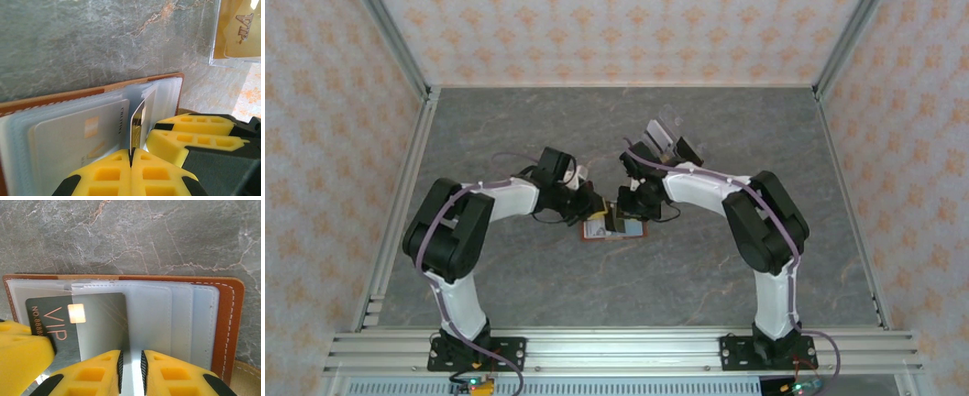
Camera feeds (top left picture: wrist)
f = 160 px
Input: fingers to the pale credit card at (77,136) how far
Answer in mm. Format: JSON
Output: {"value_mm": 34}
